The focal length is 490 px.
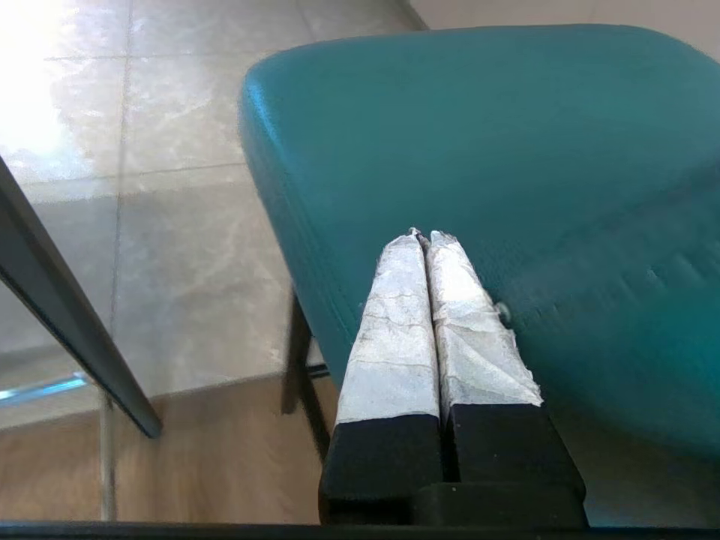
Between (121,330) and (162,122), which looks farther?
(162,122)

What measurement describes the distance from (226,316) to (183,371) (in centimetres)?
13.3

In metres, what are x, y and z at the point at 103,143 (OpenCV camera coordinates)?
(-0.652, -0.321, 1.263)

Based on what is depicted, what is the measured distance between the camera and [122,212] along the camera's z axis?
1.10 m

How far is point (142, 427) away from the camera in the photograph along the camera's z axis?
0.74 metres

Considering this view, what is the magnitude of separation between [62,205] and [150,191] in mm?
183

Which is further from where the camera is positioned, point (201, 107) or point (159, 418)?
point (201, 107)

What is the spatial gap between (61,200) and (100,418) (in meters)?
0.57

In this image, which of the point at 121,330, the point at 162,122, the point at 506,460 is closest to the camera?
the point at 506,460

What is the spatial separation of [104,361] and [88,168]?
79.6 centimetres

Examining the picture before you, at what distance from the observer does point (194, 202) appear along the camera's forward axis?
1.14 metres

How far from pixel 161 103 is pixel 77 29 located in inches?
22.10

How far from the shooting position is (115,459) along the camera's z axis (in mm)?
751

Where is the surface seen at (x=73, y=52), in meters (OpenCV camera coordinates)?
(-0.894, -0.682, 1.558)

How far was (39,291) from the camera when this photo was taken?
0.47m

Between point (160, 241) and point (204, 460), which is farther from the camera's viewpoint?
point (160, 241)

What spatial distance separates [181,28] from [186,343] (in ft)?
4.32

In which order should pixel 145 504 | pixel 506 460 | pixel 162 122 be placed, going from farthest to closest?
pixel 162 122 → pixel 145 504 → pixel 506 460

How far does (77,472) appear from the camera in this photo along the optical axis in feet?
2.40

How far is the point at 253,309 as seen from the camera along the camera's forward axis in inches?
37.72

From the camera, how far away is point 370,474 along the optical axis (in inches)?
2.70

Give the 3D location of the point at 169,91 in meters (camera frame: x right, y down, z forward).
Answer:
(-0.557, -0.524, 1.452)

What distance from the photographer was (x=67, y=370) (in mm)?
843
